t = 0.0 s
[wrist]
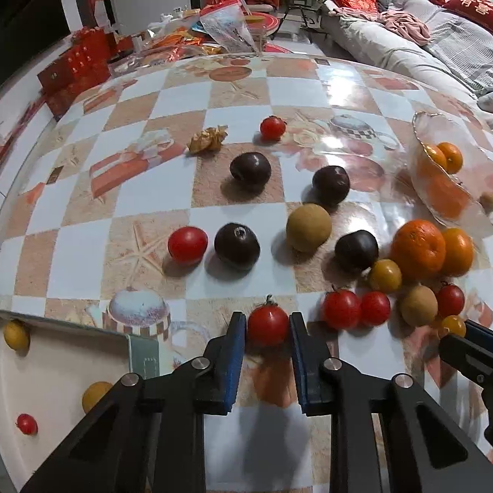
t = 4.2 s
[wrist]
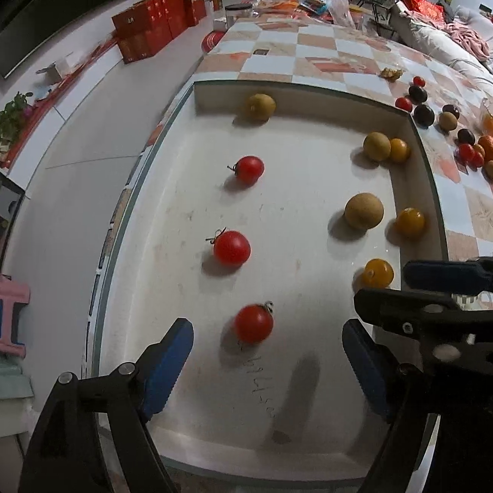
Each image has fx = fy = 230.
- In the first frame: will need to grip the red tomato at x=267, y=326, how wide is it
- 2.4 centimeters.
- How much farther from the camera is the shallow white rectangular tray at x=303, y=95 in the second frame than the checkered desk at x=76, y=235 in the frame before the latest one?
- 2.9 centimeters.
